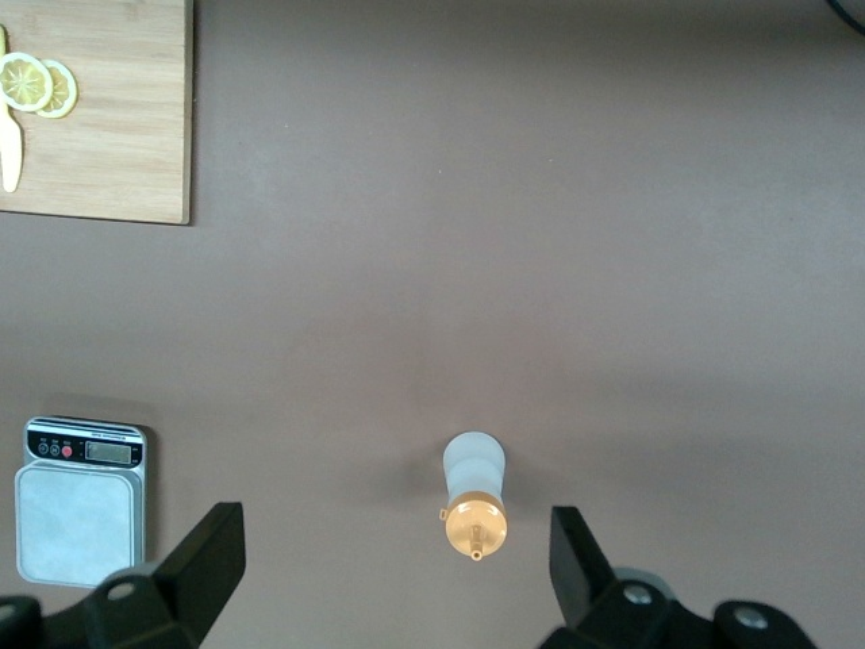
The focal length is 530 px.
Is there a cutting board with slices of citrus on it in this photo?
Yes, a wooden board in the top left corner has citrus slices on it.
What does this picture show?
It shows a grey surface seen from above, with a digital scale, a pale bottle with an orange-yellow nozzle top, a wooden board holding citrus slices, and two dark gripper fingers at the bottom edge.
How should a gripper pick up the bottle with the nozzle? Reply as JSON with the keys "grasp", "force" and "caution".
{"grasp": "close the jaws around the sides of the pale body", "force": "gentle", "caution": "avoid squeezing hard, since the contents could come out of the nozzle"}
If I wanted my jaws lined up with the bottle at pixel (473, 494), how far would I slide sideways? Roughly is fine. Spell it out.
Right: two inches.
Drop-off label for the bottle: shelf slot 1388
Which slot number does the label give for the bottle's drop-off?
The label gives shelf slot 1388.
